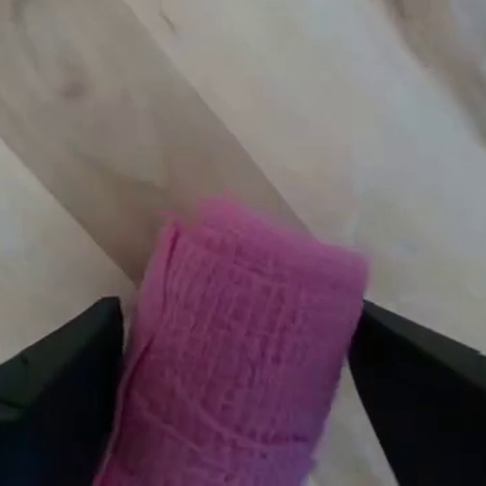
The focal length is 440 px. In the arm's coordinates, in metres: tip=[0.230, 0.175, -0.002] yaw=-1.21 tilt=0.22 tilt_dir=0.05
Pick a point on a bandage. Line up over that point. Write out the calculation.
Bandage: at (234, 358)
Where the gripper would land: (242, 318)
Offset right in the picture ≈ -0.006 m
Offset up in the picture ≈ 0.000 m
Picture right, in the arm's axes = (cos(yaw), sin(yaw)) = (cos(-1.21), sin(-1.21)) = (0.353, -0.936)
Picture up, in the arm's axes = (-sin(yaw), cos(yaw)) = (0.936, 0.353)
Move = offset right × picture right + offset up × picture up = -0.006 × (0.353, -0.936) + 0.000 × (0.936, 0.353) = (-0.002, 0.006) m
New position = tip + move = (0.230, 0.175) + (-0.002, 0.006) = (0.228, 0.181) m
Distance to move = √((-0.002)² + 0.006²) = 0.006 m
Lined up to begin with (within 0.02 m)? 0.006 < 0.02, so yes
